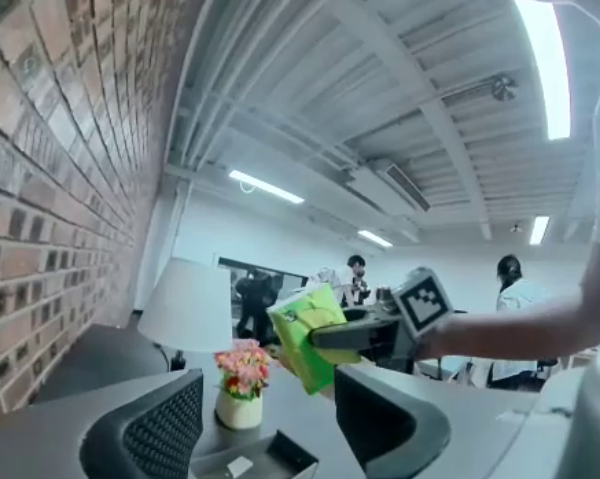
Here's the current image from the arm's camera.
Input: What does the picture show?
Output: A wide-angle view of a room with a brick wall, where a hand-held gripper holds a green packet above a desk with a lamp, flowers and a tray, and people stand in the background.
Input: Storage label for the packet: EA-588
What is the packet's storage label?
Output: EA-588
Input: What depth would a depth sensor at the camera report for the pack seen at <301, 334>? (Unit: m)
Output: 0.27 metres
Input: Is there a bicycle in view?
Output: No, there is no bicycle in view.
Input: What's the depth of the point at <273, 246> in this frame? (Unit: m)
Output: 4.21 metres
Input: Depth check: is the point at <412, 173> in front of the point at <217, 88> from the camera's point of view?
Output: no
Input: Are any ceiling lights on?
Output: Yes, several are.
